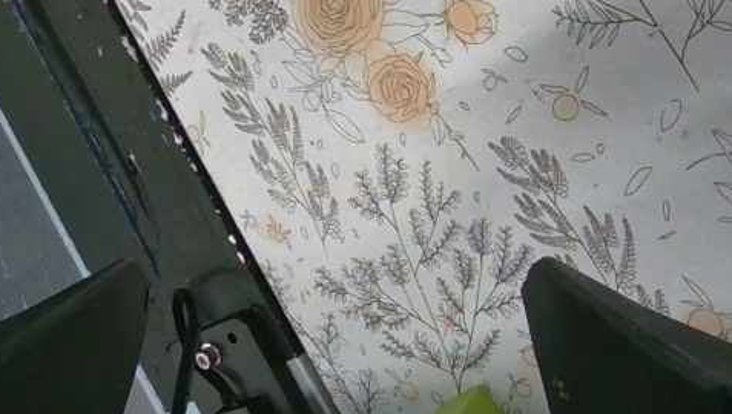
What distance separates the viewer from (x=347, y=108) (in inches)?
10.92

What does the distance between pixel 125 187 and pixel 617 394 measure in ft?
1.02

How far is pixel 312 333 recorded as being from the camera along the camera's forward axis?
0.33 m

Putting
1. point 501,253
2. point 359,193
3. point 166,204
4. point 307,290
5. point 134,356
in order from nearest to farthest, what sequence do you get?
point 134,356 → point 501,253 → point 359,193 → point 307,290 → point 166,204

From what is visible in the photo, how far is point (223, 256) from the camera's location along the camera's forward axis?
1.107 feet

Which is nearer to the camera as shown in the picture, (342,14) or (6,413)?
(6,413)

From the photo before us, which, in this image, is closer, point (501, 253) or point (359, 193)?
point (501, 253)

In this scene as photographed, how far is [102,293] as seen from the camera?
4.76 inches

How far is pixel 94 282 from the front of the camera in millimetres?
124

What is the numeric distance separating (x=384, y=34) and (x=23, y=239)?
0.29m

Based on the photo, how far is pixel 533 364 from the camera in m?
0.27

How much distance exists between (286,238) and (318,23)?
0.335 feet

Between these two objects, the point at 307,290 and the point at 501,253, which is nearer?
the point at 501,253

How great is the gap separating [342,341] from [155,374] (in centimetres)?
14.1

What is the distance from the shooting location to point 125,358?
0.13m

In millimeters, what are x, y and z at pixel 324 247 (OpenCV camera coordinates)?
(-20, 18, 306)

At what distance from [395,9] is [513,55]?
0.05 meters

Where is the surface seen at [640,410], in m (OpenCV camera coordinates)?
(0.039, 0.029, 0.097)

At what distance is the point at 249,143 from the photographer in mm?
308

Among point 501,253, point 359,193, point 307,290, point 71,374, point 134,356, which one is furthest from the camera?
point 307,290

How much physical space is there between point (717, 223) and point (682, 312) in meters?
0.04

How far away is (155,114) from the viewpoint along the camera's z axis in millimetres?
331

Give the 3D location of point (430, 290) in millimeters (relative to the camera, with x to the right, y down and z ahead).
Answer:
(27, 35, 285)
